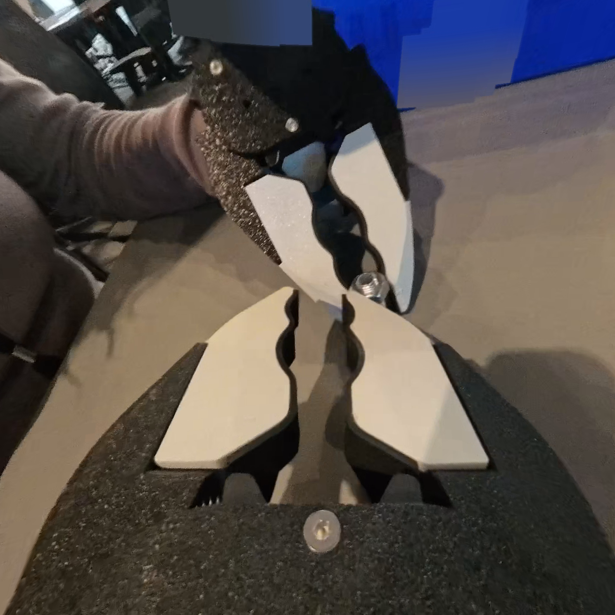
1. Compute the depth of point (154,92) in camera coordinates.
318.0 cm.
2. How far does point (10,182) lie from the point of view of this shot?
27.1 cm.
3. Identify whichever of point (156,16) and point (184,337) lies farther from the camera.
Point (156,16).
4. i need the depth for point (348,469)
13.9 cm.
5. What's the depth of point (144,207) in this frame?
32.0 cm.
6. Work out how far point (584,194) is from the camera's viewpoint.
17.2 cm.
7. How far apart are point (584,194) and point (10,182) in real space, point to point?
41.3 cm.
